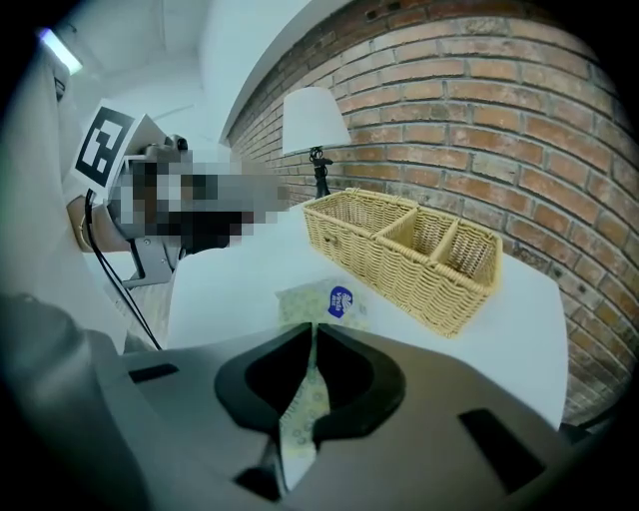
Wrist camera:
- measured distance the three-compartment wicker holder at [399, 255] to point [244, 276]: 11.0 inches.
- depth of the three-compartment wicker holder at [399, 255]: 5.8 inches.
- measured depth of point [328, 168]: 24.5 inches.
